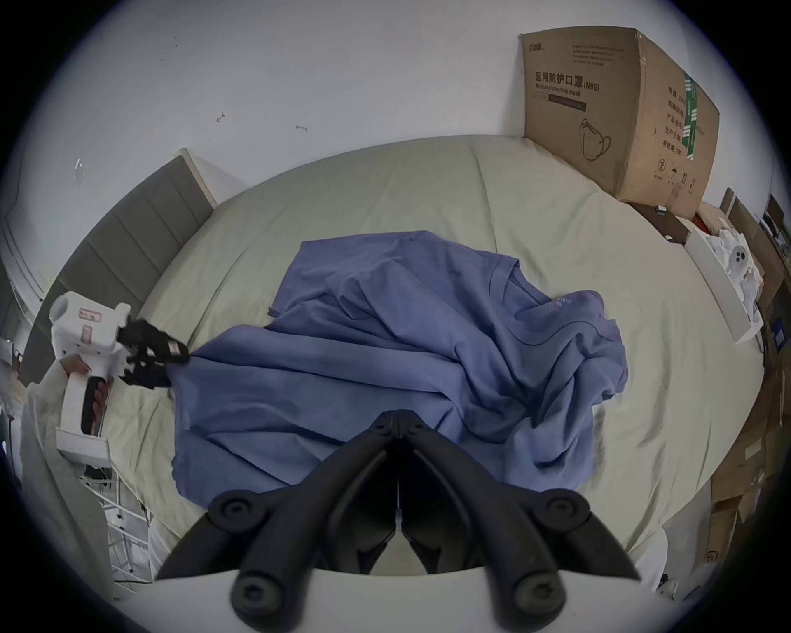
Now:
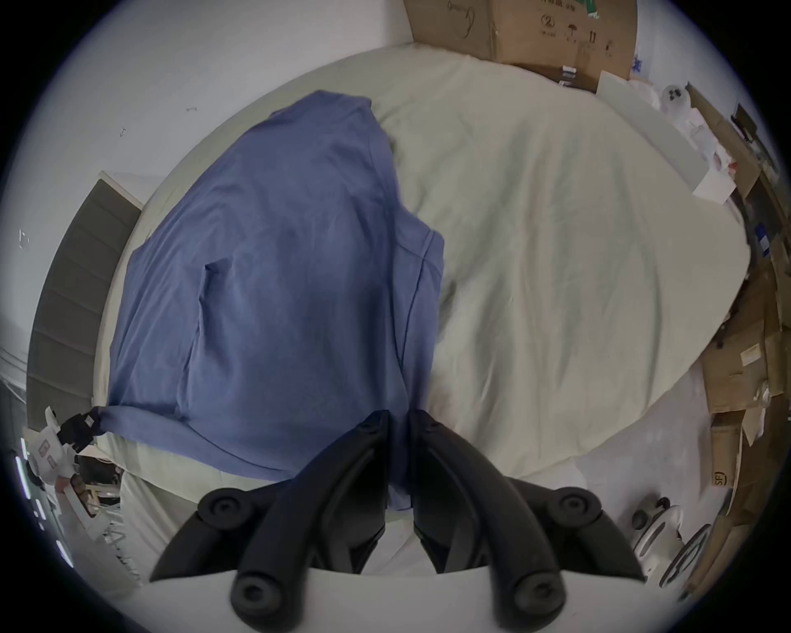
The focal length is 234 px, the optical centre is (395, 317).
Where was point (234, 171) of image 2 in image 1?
[432, 256]
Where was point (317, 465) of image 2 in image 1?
on the gripper
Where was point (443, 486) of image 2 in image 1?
on the gripper
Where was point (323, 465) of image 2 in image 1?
on the gripper
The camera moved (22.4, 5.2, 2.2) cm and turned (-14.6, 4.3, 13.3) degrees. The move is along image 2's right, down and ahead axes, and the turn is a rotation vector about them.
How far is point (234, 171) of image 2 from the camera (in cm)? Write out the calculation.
Same point in image 1: (432, 256)
Lens distortion: too large to triangulate
Estimated depth ≈ 23.5 cm
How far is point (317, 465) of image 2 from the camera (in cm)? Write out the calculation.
Same point in image 1: it moves with the camera, so can't triangulate
Estimated depth ≈ 6.3 cm
